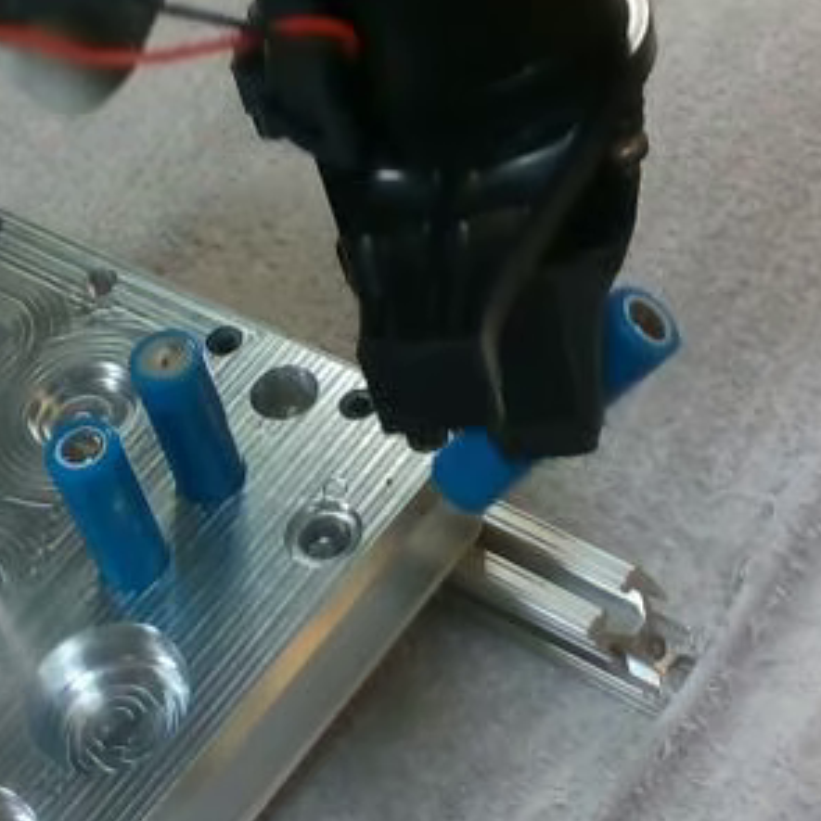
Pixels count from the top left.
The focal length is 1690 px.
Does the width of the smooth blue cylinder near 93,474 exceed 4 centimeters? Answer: no
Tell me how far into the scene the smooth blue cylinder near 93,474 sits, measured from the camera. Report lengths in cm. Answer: 38.3
